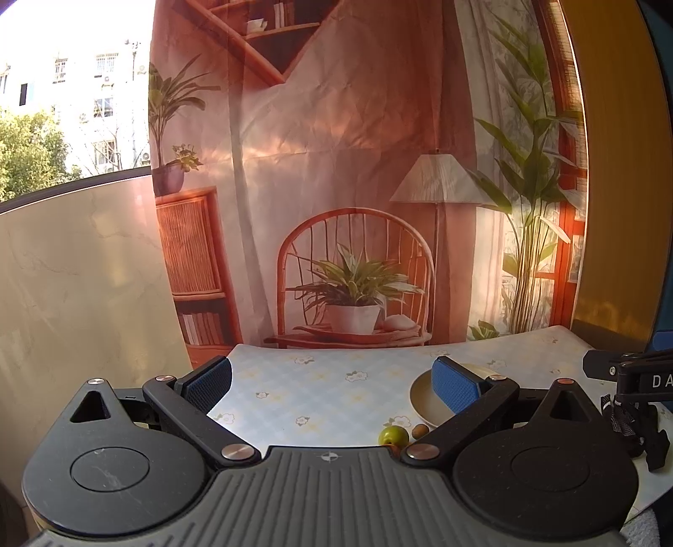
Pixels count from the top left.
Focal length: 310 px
From where the picture was taken, the point at (324, 260) is about 78.6cm away.
From where the picture was taken, the point at (393, 280) is about 79.0cm away.
From where the picture was taken, the point at (284, 73) is about 62.5cm away.
From where the picture was taken, the point at (120, 179) is about 80.7cm away.
